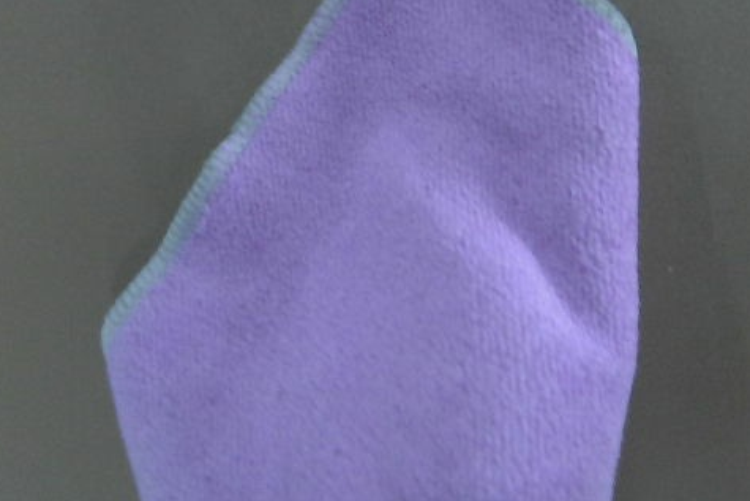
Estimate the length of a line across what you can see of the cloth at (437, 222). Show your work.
Real size ≈ 12.1 cm
Opposite edges: (172, 222), (635, 222)
Apparent size = 635 - 172 = 463 px
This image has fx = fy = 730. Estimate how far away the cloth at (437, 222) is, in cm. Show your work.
Depth = focal length × real size / apparent size = 730 × 12.1 / 463 = 19.1 cm
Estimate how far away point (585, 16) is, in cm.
17.5
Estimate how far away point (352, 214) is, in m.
0.19
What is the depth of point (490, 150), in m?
0.18
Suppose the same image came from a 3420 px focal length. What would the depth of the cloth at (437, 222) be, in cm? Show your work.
Depth = focal length × real size / apparent size = 3420 × 12.1 / 463 = 89.4 cm
